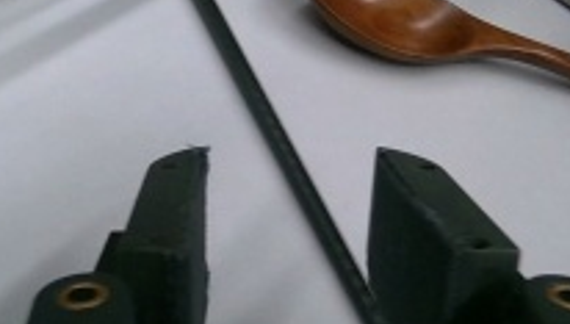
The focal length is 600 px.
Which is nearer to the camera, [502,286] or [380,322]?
[502,286]

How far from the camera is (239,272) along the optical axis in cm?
14.8

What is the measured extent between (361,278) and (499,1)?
0.491 ft

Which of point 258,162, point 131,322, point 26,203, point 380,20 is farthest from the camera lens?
point 380,20

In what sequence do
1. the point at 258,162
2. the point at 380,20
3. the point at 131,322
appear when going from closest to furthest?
the point at 131,322, the point at 258,162, the point at 380,20

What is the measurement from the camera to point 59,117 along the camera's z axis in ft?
0.528

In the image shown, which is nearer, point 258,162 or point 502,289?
point 502,289

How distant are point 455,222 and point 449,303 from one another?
0.034ft

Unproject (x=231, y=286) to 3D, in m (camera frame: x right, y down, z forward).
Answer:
(-0.013, 0.030, 0.145)

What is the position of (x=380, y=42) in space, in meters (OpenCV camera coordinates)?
(0.030, -0.038, 0.197)

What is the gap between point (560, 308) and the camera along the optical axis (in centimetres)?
6.9

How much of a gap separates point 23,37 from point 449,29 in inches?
5.44

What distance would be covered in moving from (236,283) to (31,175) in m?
0.059

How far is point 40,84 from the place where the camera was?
0.166m

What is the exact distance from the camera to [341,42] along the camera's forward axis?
0.209 meters

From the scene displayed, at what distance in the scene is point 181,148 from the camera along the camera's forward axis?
166 millimetres

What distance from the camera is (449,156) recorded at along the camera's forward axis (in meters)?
0.191

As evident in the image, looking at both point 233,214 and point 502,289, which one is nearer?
point 502,289

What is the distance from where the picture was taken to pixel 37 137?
155mm

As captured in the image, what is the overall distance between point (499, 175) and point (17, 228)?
0.459 feet

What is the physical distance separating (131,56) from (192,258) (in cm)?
11.7

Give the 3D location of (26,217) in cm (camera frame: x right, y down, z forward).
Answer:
(-6.3, 1.3, 14.2)

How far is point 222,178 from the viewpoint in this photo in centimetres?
16.3
